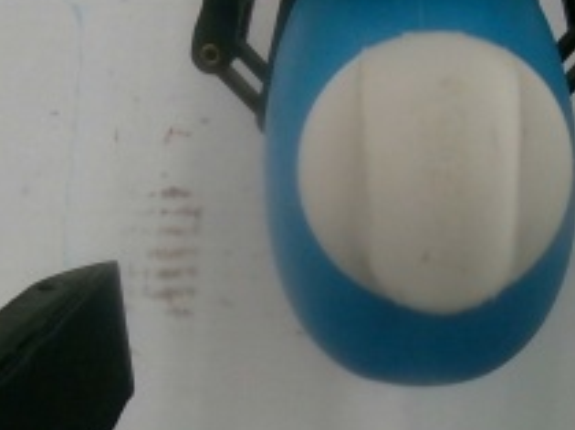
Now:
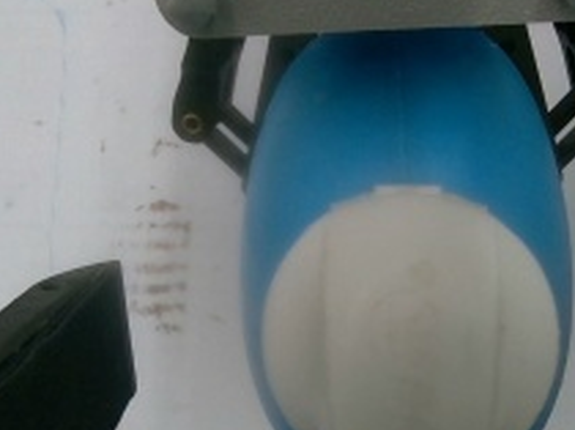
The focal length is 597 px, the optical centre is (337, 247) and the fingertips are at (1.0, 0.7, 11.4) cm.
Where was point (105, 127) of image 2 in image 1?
[119, 116]
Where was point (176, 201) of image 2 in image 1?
[187, 188]
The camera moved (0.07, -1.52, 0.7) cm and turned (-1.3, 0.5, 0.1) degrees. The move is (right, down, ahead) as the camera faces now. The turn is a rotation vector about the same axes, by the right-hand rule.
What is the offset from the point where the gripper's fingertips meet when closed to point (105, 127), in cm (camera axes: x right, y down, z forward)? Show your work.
Same point in image 1: (119, 116)
Lens distortion: small
Corrected for the turn = (119, 116) rotated by (1.3, -0.5, -0.1) degrees = (112, 102)
Disparity in y = 102 - 127 = -25 px
Pixels from centre = 102 - 247 = -145 px
Depth = (focal length * move down - pixels from centre * move ahead) / disparity = (597 * (-1.52) - (-145) * 0.7) / (-25) = (-907.44 - (-101.5)) / (-25) = -805.94 / (-25) = 32.2 cm
Right of the camera = (x - centre x) * depth / focal length = (105 - 337) * 32.2 / 597 = -12.5 cm
Down from the camera = (y - centre y) * depth / focal length = (127 - 247) * 32.2 / 597 = -6.5 cm
Offset = (right, down, depth) - fingertips = (-12.5, -6.5, 32.2) - (1.0, 0.7, 11.4) = (-13.5, -7.2, 20.8) cm
Would the fingertips close on that exact spot? no
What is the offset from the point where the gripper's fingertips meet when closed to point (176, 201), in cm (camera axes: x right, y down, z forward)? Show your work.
Same point in image 1: (187, 188)
Lens distortion: small
Corrected for the turn = (187, 188) rotated by (1.3, -0.5, -0.1) degrees = (181, 174)
Disparity in y = 174 - 201 = -27 px
Pixels from centre = 174 - 247 = -73 px
Depth = (focal length * move down - pixels from centre * move ahead) / disparity = (597 * (-1.52) - (-73) * 0.7) / (-27) = (-907.44 - (-51.1)) / (-27) = -856.34 / (-27) = 31.7 cm
Right of the camera = (x - centre x) * depth / focal length = (176 - 337) * 31.7 / 597 = -8.5 cm
Down from the camera = (y - centre y) * depth / focal length = (201 - 247) * 31.7 / 597 = -2.4 cm
Offset = (right, down, depth) - fingertips = (-8.5, -2.4, 31.7) - (1.0, 0.7, 11.4) = (-9.5, -3.1, 20.3) cm
Would the fingertips close on that exact spot? no
